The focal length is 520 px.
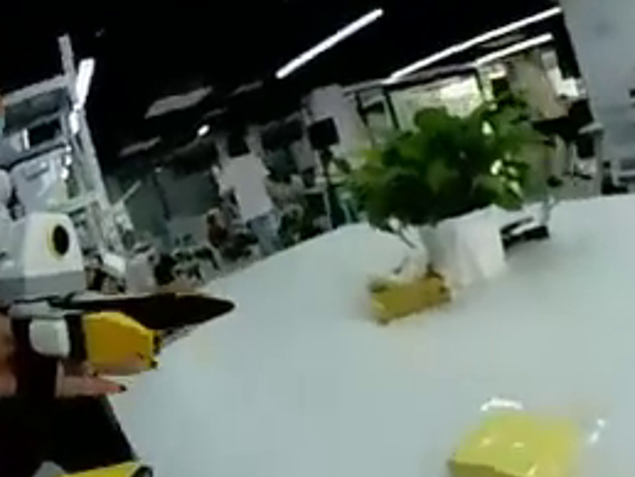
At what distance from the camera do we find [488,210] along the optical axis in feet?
2.914

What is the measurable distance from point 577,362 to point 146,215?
19.595 feet

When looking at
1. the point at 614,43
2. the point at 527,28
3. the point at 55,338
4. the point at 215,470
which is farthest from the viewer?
the point at 527,28

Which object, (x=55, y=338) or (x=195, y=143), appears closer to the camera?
(x=55, y=338)

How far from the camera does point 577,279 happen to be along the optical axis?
743mm

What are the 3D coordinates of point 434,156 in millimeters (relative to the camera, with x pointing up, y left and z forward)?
(142, -198, 865)

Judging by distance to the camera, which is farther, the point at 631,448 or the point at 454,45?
the point at 454,45

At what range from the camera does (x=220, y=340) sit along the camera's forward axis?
114.0 centimetres

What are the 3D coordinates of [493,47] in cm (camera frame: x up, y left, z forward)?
(220.5, -193.7, 540.5)

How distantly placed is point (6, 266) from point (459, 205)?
72.5 centimetres

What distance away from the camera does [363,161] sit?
958mm

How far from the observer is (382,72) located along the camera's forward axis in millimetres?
5700

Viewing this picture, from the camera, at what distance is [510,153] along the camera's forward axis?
2.838 ft

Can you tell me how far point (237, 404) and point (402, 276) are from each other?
0.351 metres

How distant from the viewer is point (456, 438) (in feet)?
1.555

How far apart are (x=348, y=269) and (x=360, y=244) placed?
1.085 ft

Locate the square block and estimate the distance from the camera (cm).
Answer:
[515,458], 34.9 cm

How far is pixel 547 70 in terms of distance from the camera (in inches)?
210.88
